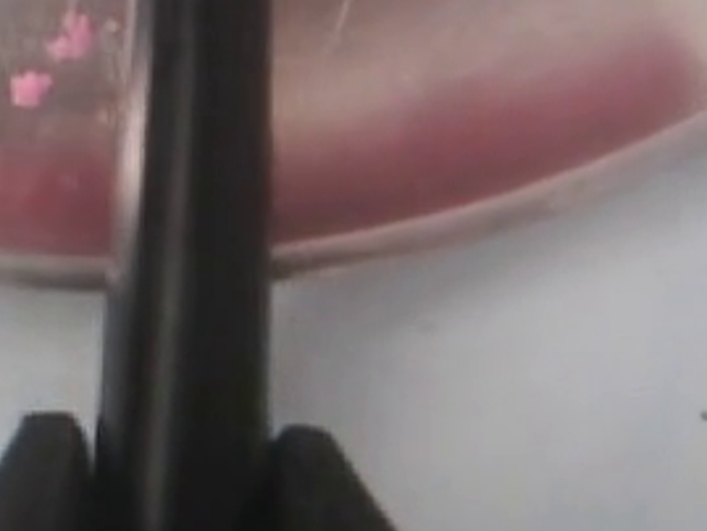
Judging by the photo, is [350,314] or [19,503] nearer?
[19,503]

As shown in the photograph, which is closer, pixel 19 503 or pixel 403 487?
pixel 19 503

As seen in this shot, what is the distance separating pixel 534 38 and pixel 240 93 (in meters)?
0.040

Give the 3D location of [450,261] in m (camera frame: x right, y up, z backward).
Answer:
(0.011, 0.000, -0.145)

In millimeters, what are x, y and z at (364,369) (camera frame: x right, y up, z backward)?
(1, -11, -144)

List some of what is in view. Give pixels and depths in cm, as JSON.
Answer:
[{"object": "black knife", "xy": [190, 111], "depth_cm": 11.6}]

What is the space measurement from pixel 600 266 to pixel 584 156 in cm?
1.2

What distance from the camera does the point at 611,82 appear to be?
0.474ft

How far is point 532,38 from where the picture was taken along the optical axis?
0.471ft

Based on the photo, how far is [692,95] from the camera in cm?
14.6

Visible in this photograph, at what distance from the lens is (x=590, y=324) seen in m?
0.147

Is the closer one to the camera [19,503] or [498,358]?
[19,503]

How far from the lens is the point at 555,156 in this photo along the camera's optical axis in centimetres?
14.4

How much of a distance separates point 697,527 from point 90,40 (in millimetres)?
84

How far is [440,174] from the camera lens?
0.142 meters

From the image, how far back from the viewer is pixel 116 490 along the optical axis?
0.355ft

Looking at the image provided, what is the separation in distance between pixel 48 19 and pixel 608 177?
6.3 cm

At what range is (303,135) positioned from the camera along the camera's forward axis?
141 millimetres
